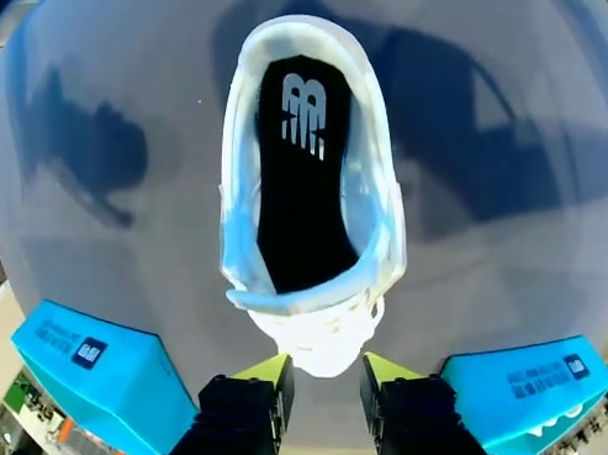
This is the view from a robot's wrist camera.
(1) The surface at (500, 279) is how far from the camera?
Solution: 232 mm
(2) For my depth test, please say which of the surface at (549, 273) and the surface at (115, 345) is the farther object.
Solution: the surface at (115, 345)
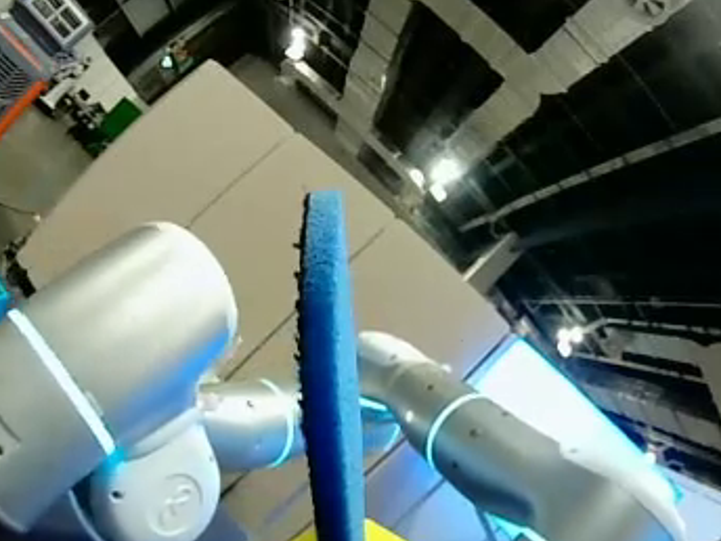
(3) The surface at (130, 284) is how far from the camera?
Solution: 208 mm
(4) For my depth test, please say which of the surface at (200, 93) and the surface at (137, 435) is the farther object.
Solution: the surface at (200, 93)
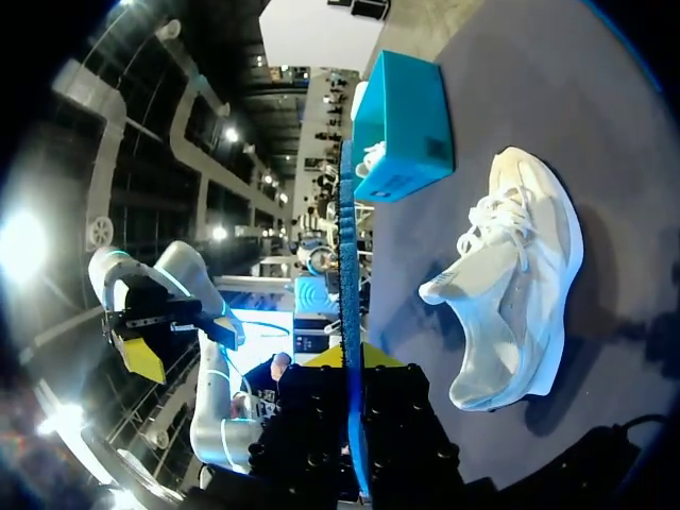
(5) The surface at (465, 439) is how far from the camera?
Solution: 265 mm
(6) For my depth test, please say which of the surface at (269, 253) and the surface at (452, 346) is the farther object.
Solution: the surface at (269, 253)
